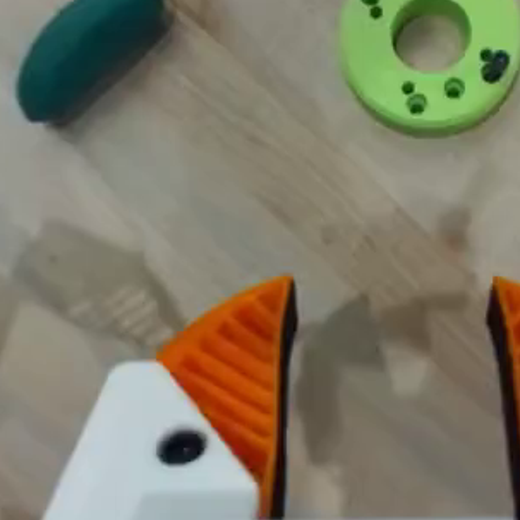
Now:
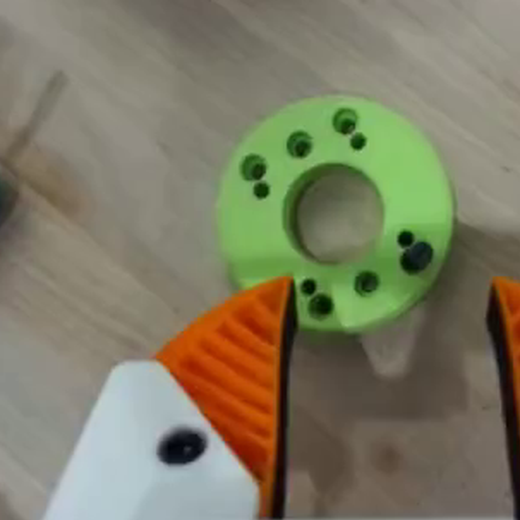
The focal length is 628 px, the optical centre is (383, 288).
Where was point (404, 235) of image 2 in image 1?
[484, 53]
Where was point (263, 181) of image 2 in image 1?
[378, 5]
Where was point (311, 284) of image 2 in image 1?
[409, 85]
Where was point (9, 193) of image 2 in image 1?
[168, 15]
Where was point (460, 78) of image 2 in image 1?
out of view
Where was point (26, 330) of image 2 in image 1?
[172, 124]
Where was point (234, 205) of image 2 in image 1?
[353, 21]
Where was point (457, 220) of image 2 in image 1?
out of view
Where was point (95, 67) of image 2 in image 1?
out of view
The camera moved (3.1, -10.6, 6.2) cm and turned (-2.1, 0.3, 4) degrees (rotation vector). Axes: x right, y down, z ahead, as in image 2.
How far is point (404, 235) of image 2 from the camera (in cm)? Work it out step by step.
Same point in image 1: (484, 53)
Lens distortion: small
Corrected for the turn = (484, 53) rotated by (2.1, -0.3, -4) degrees = (464, 20)
Shift in y = 20 - 235 = -215 px
Pixels from centre = 20 - 288 = -268 px
Depth = (focal length * move down - pixels from centre * move ahead) / shift = (628 * (-10.6) - (-268) * 6.2) / (-215) = (-6656.8 - (-1661.6)) / (-215) = -4995.2 / (-215) = 23.2 cm
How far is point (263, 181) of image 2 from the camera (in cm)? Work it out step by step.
Same point in image 1: (378, 5)
Lens distortion: small
Corrected for the turn = (378, 5) rotated by (2.1, -0.3, -4) degrees = (354, -22)
Shift in y = -22 - 181 = -203 px
Pixels from centre = -22 - 288 = -310 px
Depth = (focal length * move down - pixels from centre * move ahead) / shift = (628 * (-10.6) - (-310) * 6.2) / (-203) = (-6656.8 - (-1922)) / (-203) = -4734.8 / (-203) = 23.3 cm
